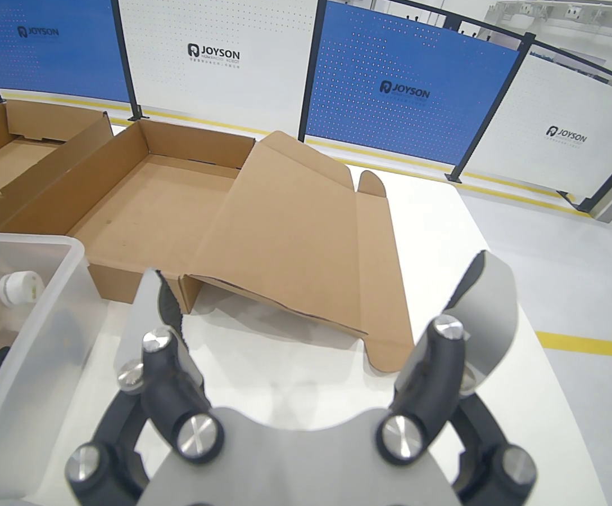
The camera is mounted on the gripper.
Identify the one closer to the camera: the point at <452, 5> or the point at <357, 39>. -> the point at <357, 39>
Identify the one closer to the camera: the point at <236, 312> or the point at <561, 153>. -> the point at <236, 312>
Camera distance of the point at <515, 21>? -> about 2.27 m
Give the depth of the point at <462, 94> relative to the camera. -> about 2.01 m
